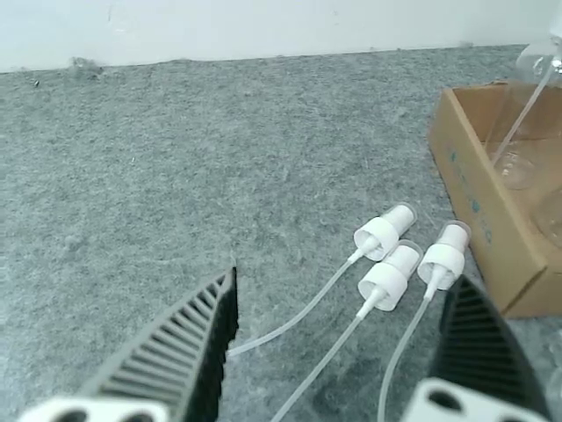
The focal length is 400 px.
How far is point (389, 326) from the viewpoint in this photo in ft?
0.664

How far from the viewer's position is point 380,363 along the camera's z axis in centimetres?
19.7

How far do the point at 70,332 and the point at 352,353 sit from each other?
0.493 ft

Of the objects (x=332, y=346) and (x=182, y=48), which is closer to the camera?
(x=332, y=346)

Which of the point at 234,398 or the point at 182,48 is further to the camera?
the point at 182,48

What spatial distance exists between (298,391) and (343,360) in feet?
0.090

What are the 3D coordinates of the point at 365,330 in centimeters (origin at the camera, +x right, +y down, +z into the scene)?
(4.5, 6.0, 20.7)

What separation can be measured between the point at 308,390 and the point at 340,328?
1.32 inches

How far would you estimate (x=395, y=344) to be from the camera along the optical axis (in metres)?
0.202

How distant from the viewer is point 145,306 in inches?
8.76

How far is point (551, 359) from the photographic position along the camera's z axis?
189 millimetres

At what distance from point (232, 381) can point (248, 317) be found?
0.114ft

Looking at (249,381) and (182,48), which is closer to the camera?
(249,381)

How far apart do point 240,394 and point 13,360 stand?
12.0 centimetres

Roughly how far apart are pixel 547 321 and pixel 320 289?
0.389 ft

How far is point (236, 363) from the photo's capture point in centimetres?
19.8

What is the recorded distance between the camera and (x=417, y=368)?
0.193 m

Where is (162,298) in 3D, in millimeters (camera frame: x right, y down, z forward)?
(-68, 47, 227)

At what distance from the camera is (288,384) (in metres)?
0.187

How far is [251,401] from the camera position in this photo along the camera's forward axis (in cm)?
18.3

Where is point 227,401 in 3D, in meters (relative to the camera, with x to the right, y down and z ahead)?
(-0.025, 0.088, 0.188)
